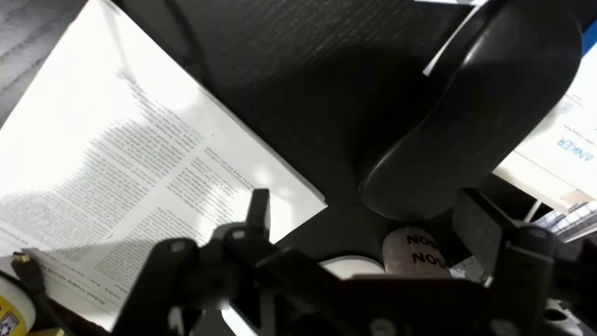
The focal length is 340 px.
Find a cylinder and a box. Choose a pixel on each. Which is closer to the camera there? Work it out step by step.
Cylinder: at (413, 256), depth ≈ 27.4 cm
Box: at (570, 129), depth ≈ 23.8 cm
Compare the depths: 23.8 < 27.4
Answer: box
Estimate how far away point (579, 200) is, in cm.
26.7
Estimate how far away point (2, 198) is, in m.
0.293
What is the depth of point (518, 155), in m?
0.251
